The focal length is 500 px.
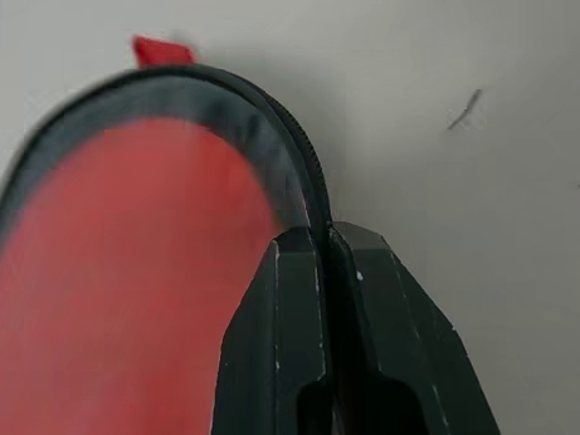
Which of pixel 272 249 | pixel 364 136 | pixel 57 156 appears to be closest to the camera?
pixel 272 249

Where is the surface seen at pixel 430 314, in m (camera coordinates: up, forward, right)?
(-0.013, 0.070, 0.019)

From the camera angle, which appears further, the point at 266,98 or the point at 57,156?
the point at 57,156

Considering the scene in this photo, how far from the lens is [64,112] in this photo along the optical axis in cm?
16.5

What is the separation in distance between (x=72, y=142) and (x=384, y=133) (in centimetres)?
10.5

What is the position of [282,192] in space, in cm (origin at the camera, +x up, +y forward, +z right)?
(0.5, 10.7, -0.2)

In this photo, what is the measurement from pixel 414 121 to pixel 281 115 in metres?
0.030

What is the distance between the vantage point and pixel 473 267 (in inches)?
3.83

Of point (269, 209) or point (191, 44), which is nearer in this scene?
point (269, 209)

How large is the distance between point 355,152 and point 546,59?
0.137 ft

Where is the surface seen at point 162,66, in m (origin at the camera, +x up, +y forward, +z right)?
(0.043, 0.138, -0.036)

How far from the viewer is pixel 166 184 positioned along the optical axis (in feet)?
0.425

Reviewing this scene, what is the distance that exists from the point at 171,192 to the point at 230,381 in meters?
0.075

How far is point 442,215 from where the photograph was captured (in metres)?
0.103

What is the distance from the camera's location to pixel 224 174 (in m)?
0.119

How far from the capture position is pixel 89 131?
0.154 meters

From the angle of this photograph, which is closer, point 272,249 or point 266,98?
point 272,249

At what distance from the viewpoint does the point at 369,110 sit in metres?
0.113

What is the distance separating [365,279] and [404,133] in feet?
0.153

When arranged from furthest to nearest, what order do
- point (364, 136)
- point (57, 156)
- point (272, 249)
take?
point (57, 156) > point (364, 136) > point (272, 249)

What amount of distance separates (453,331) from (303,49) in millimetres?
82

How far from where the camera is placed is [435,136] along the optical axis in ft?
0.348

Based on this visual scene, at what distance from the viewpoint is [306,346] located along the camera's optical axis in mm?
65
